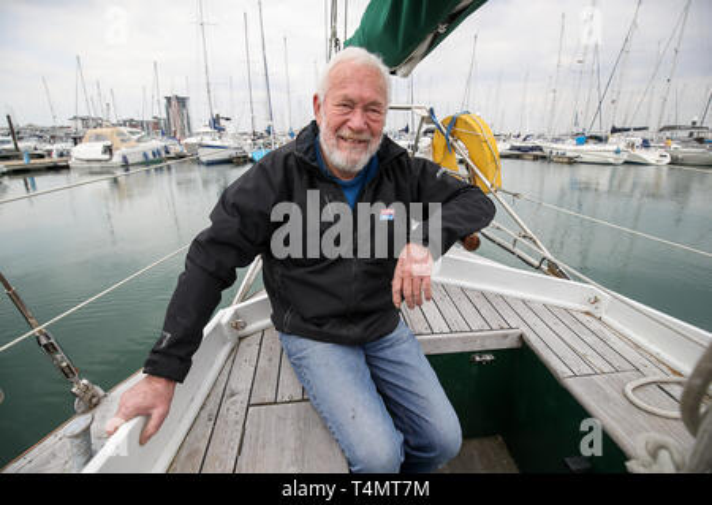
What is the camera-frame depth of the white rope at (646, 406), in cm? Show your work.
Opposite edges: (624, 386), (683, 386)
Real size across the line of sight ≈ 23.6 cm
Size in the image = 683 − 624 = 59 px
Focal length ≈ 340 px
Distance from the camera = focal length × real size ÷ size in the image = 340 × 23.6 ÷ 59 = 136.0 cm
